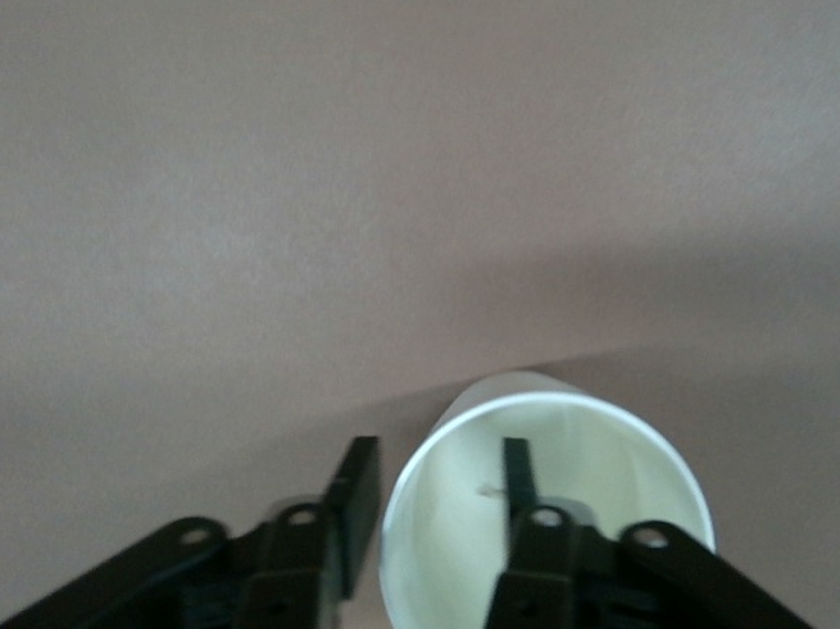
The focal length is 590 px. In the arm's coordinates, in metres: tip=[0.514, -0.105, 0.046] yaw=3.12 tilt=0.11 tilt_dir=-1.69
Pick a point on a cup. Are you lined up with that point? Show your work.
Cup: at (593, 454)
Where the gripper would land: (444, 454)
Error right in the image ≈ 0.050 m
Error up in the image ≈ 0.000 m
Image right, in the arm's axes = (cos(yaw), sin(yaw)) = (cos(3.12), sin(3.12)) = (-1.000, 0.022)
Image up, in the arm's axes = (-sin(yaw), cos(yaw)) = (-0.022, -1.000)
Move = error right * image right + error up * image up = 0.050 * (-1.000, 0.022) + 0.000 * (-0.022, -1.000) = (-0.050, 0.001) m
New position = tip + move = (0.514, -0.105) + (-0.050, 0.001) = (0.464, -0.104) m
Length of the move = sqrt((-0.050)^2 + 0.001^2) = 0.050 m
Lined up (within 0.02 m)? 0.050 >= 0.02, so no
